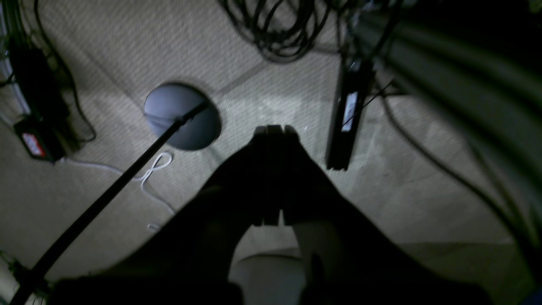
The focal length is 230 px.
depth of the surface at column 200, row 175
104.0 cm.
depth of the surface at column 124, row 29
70.1 cm.
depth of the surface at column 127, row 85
81.9 cm.
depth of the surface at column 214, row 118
84.3 cm.
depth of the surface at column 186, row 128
88.5 cm.
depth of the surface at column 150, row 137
94.6 cm.
